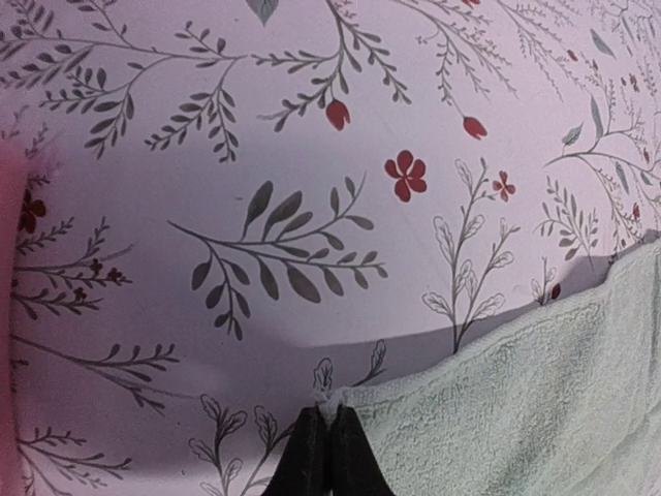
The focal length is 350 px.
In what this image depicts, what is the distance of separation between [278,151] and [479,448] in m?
0.136

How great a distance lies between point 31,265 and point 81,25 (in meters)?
0.085

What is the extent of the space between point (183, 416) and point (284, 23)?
136 millimetres

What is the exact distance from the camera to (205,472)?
0.310ft

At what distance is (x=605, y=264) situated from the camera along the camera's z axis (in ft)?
0.489

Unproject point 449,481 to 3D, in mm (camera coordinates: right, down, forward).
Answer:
(49, 95, 113)

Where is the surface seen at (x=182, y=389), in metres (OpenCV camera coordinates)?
(-0.044, 0.044, 0.095)

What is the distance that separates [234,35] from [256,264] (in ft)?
0.254

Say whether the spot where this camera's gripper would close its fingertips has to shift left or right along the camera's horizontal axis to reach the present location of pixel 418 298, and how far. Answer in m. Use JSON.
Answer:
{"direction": "right", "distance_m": 0.031}

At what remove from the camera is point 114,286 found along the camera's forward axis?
91 mm

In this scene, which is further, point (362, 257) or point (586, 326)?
point (586, 326)

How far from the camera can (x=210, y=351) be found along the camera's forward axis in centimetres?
9.8

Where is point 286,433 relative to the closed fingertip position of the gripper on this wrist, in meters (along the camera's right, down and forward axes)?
(-0.013, 0.010, 0.009)

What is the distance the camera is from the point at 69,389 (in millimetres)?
84

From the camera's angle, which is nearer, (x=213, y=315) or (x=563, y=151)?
(x=213, y=315)

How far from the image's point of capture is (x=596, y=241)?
14.7cm

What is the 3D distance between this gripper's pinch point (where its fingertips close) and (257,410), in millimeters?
23

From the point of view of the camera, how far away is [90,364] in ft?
0.286

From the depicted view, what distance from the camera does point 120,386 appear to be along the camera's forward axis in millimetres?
89

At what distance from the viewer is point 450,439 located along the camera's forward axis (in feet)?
0.371

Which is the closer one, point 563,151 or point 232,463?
point 232,463

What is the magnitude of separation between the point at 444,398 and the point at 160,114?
0.135 meters

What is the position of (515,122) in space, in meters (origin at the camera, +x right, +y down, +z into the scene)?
(0.083, -0.053, 0.133)

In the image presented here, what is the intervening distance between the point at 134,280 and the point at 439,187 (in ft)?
0.344

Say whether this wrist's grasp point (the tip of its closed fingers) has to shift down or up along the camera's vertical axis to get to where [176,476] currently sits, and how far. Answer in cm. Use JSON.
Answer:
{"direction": "down", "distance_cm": 2.6}
